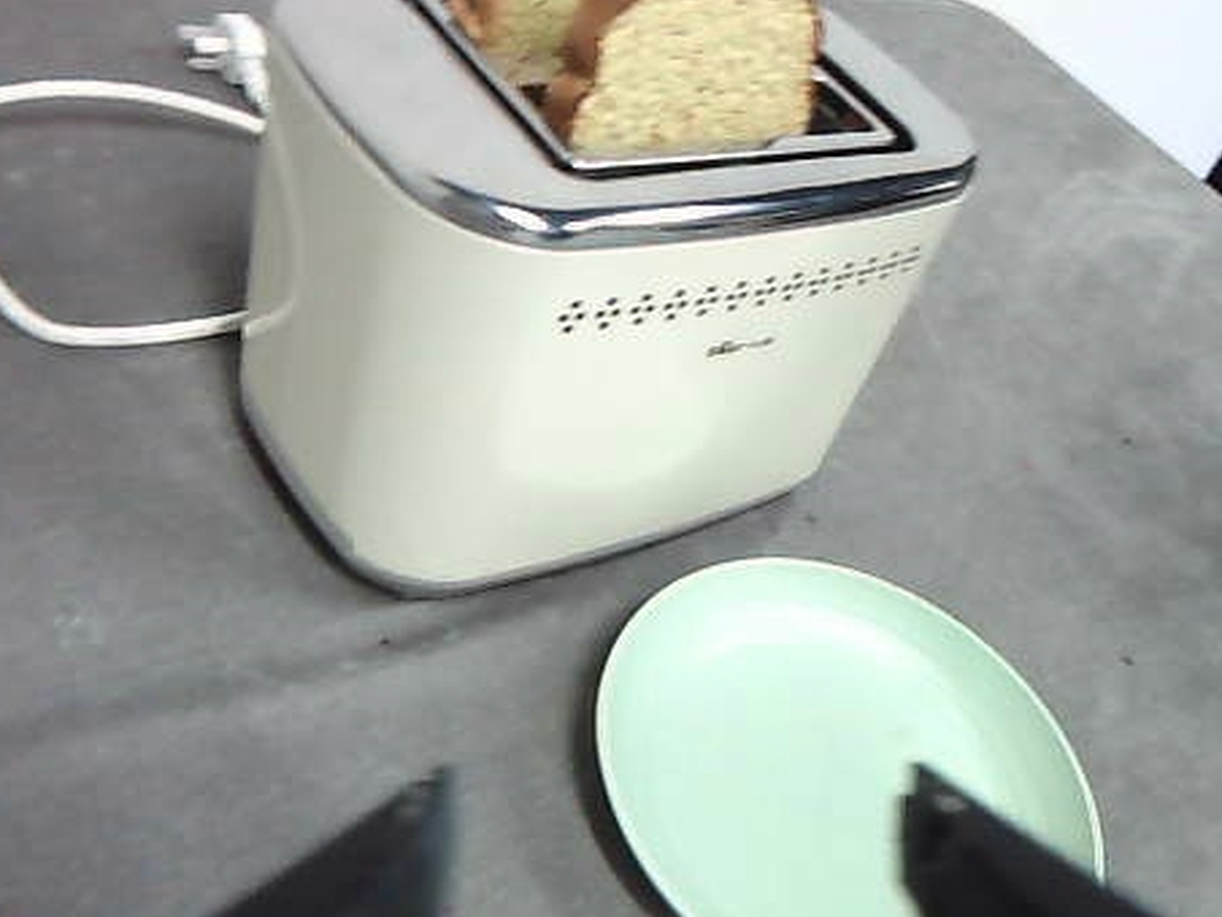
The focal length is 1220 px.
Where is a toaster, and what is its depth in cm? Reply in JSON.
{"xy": [577, 315], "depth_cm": 38.0}
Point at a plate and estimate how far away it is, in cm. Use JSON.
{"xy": [839, 777], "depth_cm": 47.3}
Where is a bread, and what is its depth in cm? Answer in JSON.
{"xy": [701, 58], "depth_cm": 40.1}
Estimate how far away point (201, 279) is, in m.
0.565
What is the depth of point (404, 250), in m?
0.361
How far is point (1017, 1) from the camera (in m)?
1.248
